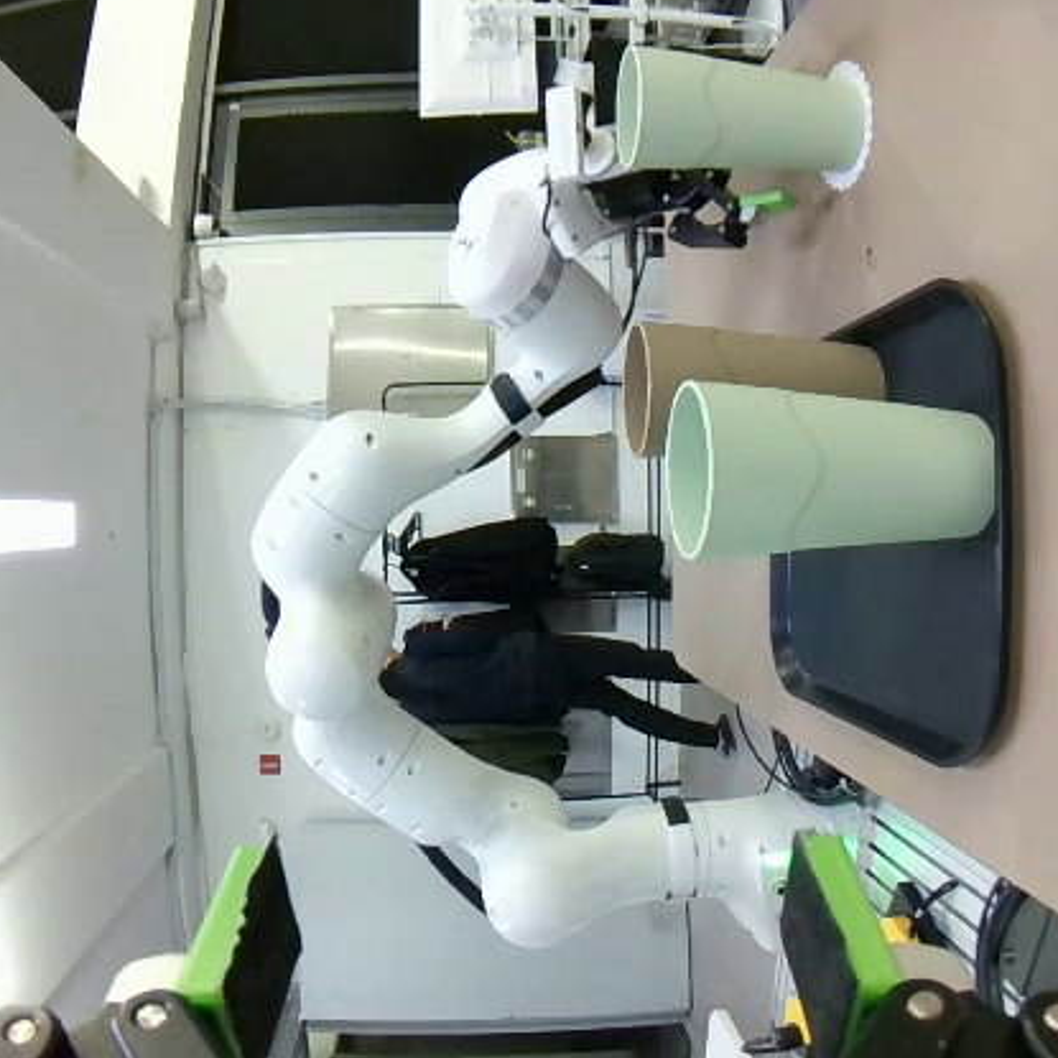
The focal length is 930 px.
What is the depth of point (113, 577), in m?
3.770
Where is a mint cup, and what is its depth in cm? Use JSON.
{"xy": [778, 470], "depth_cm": 39.8}
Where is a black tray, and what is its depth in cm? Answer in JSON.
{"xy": [885, 633], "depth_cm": 55.4}
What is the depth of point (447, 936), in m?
4.513
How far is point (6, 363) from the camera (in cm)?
278.6
